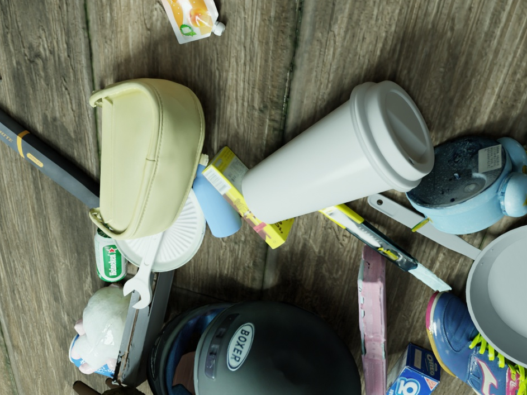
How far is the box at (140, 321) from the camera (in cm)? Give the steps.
Opposite edges: (156, 273), (131, 386)
True size across the view ≈ 19.0 cm
Apparent size = √((156 − 131)² + (386 − 273)²) = 116 px
Focal length ≈ 510 px
Depth = focal length × true size / apparent size = 510 × 19.0 / 116 = 83.5 cm
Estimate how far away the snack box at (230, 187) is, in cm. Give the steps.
Opposite edges: (213, 158), (286, 238)
True size across the view ≈ 15.3 cm
Apparent size = √((286 − 213)² + (238 − 158)²) = 108 px
Depth = focal length × true size / apparent size = 510 × 15.3 / 108 = 72.2 cm
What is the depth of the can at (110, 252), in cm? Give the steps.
Opposite edges: (100, 229), (105, 281)
True size across the view ≈ 9.0 cm
Apparent size = √((105 − 100)² + (281 − 229)²) = 52 px
Depth = focal length × true size / apparent size = 510 × 9.0 / 52 = 88.3 cm
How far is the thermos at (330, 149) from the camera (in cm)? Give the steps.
Opposite edges: (260, 220), (413, 100)
True size across the view ≈ 23.8 cm
Apparent size = √((413 − 260)² + (220 − 100)²) = 194 px
Depth = focal length × true size / apparent size = 510 × 23.8 / 194 = 62.6 cm
